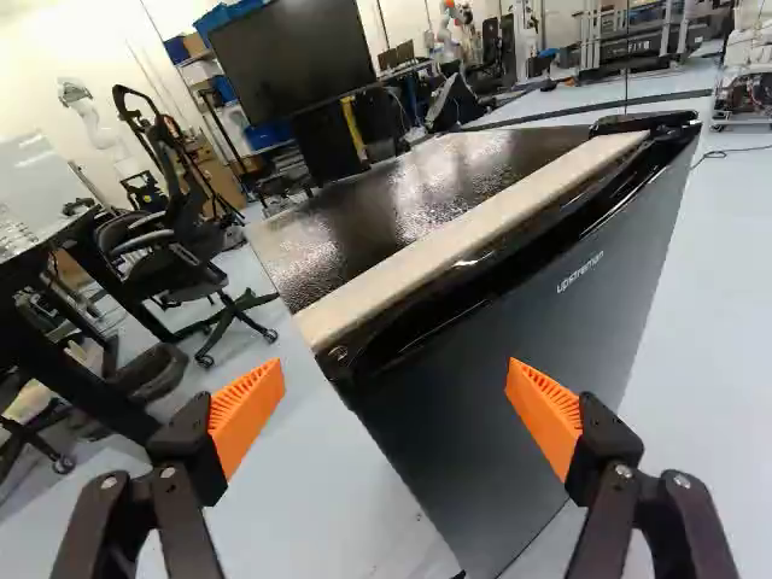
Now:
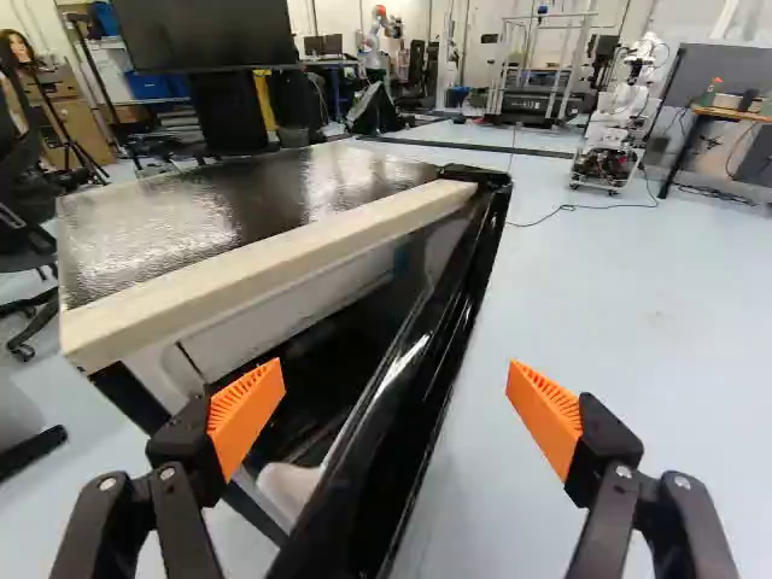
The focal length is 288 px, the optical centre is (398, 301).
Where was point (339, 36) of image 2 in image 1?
[410, 42]
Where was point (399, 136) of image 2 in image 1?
[482, 123]
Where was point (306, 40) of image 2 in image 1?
[380, 57]
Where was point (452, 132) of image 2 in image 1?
[543, 101]
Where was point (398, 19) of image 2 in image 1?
[466, 5]
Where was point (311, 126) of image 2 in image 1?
[394, 136]
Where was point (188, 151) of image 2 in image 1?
[299, 185]
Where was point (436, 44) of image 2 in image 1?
[509, 16]
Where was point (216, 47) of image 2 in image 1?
[310, 88]
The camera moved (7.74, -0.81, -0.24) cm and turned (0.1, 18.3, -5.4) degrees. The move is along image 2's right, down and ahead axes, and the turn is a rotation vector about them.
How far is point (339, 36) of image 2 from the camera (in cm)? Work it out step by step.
Same point in image 1: (410, 42)
Lens distortion: small
Corrected for the turn = (410, 42) rotated by (-0.1, -18.3, 5.4) degrees = (342, 34)
Disparity in x = 342 - 339 = 3 px, too small to triangulate
Depth ≈ 518.6 cm
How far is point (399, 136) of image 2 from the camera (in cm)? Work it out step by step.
Same point in image 1: (482, 123)
Lens distortion: small
Corrected for the turn = (482, 123) rotated by (-0.1, -18.3, 5.4) degrees = (403, 136)
Disparity in x = 403 - 399 = 4 px, too small to triangulate
Depth ≈ 483.2 cm
